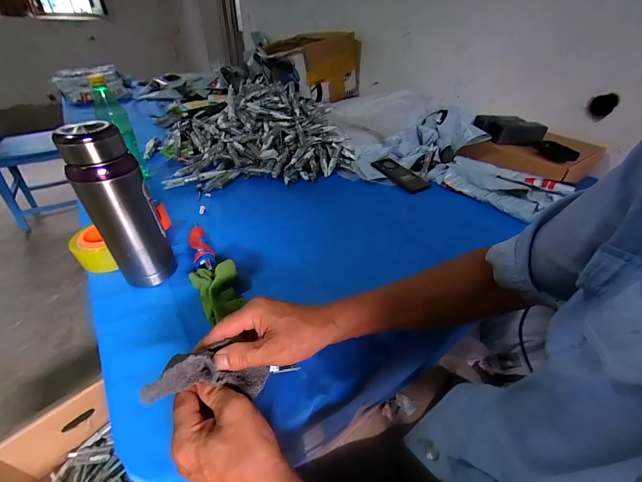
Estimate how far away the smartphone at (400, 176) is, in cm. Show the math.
Edge pixels: (376, 160), (423, 190)
Actual size across the line of sight ≈ 15.0 cm
Size in the image = √((423 − 376)² + (190 − 160)²) = 56 px
Focal length ≈ 280 px
Distance from the camera = focal length × actual size / size in the image = 280 × 15.0 / 56 = 75.0 cm
